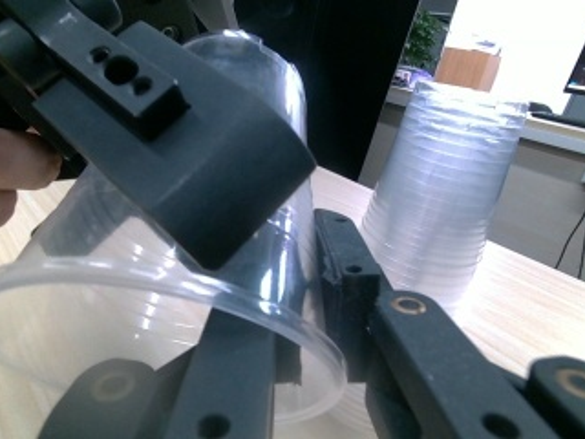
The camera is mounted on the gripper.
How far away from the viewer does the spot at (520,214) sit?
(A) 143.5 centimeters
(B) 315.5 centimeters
(A) 143.5 centimeters
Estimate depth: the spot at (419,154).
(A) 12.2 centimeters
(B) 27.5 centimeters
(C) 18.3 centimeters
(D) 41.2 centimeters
(C) 18.3 centimeters
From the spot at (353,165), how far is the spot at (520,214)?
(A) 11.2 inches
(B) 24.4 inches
(B) 24.4 inches
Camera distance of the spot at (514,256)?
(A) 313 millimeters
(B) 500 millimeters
(B) 500 millimeters
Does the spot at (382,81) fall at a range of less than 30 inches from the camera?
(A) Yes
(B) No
(B) No
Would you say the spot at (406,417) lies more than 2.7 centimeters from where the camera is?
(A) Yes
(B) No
(A) Yes
